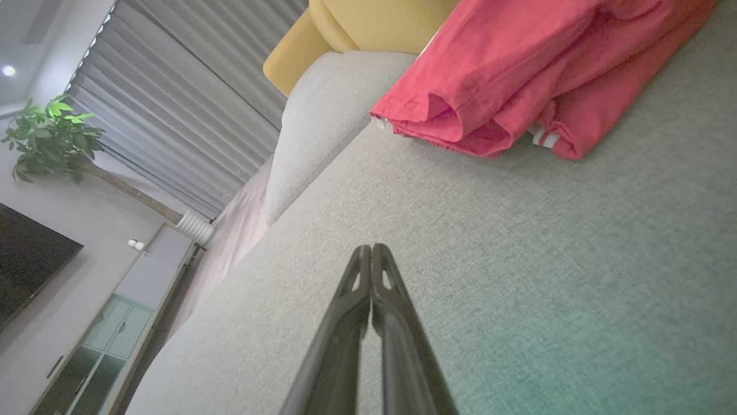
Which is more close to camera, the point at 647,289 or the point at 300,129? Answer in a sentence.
Of the point at 647,289 and the point at 300,129, nearest the camera position is the point at 647,289.
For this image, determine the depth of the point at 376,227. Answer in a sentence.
The point at 376,227 sits 23.8 centimeters from the camera.
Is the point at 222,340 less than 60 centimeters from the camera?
yes
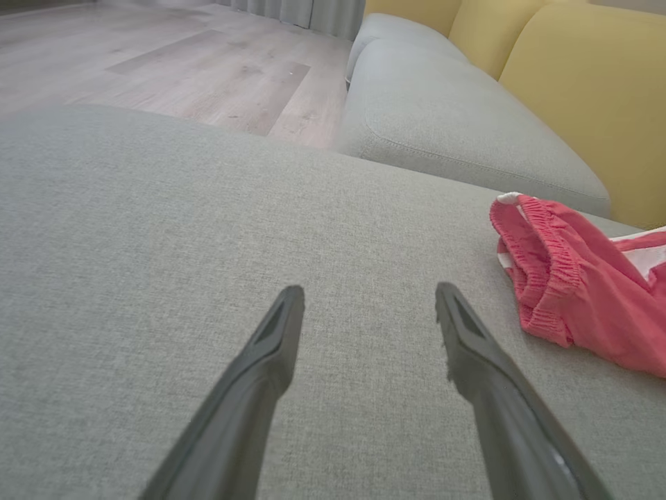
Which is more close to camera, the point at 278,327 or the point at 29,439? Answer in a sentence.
Of the point at 278,327 and the point at 29,439, nearest the camera position is the point at 278,327.
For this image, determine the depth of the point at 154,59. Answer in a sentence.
The point at 154,59 sits 169.5 centimeters from the camera.
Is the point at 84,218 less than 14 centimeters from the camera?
no
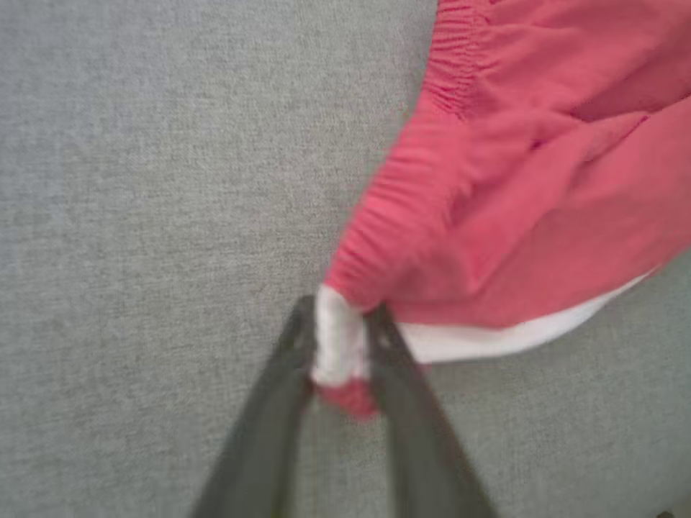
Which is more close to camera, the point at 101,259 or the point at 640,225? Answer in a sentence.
Of the point at 101,259 and the point at 640,225, nearest the camera position is the point at 101,259.
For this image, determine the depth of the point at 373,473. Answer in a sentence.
The point at 373,473 sits 11.1 centimeters from the camera.
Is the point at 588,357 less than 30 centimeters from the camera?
yes
